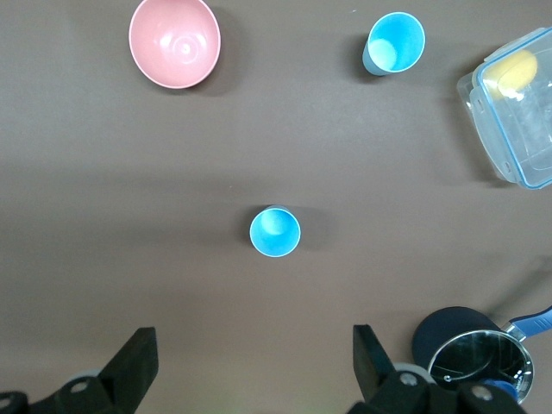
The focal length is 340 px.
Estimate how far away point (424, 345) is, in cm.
58.5
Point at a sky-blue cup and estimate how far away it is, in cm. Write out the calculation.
Position in the image: (276, 231)
Edge pixels: (249, 232), (300, 232)
Apparent span = 300 - 249 = 51 px
True span: about 8.5 cm
Depth = focal length * true span / apparent span = 340 * 8.5 / 51 = 56.7 cm
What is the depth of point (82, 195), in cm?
59.3
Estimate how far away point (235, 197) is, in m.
0.59
